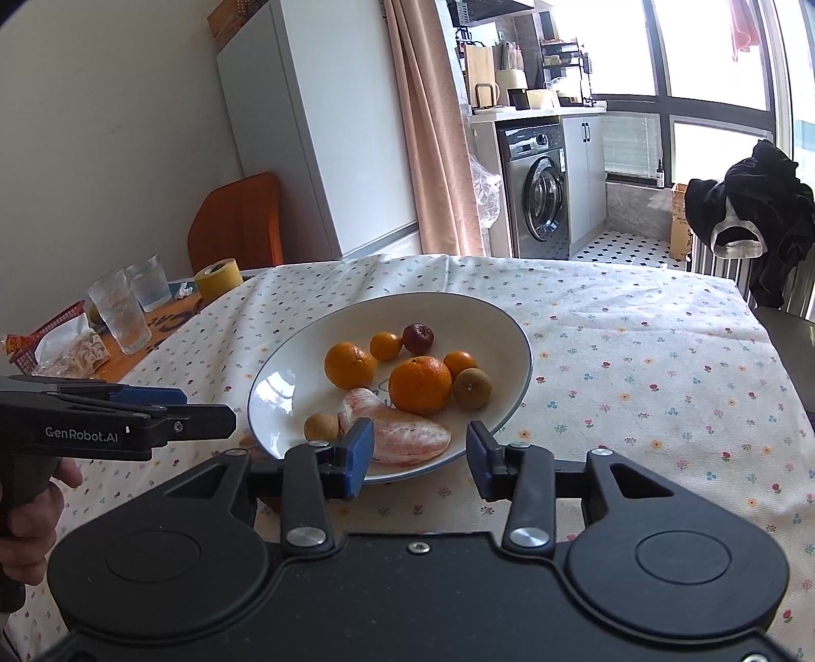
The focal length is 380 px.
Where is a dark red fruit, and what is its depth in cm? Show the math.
Position in the image: (418, 337)
Edge pixels: (403, 331), (431, 346)
Apparent span = √((431 − 403)² + (346 − 331)²) = 32 px
Real span ≈ 2.6 cm
Distance from the camera = focal length × real span ÷ apparent span = 380 × 2.6 ÷ 32 = 30.9 cm
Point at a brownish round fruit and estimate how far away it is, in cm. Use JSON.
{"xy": [472, 388], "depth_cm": 24.8}
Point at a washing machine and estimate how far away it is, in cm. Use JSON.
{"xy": [540, 191], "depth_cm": 169.5}
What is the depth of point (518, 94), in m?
1.635
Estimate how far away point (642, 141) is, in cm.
203.6
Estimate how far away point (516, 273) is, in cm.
43.4
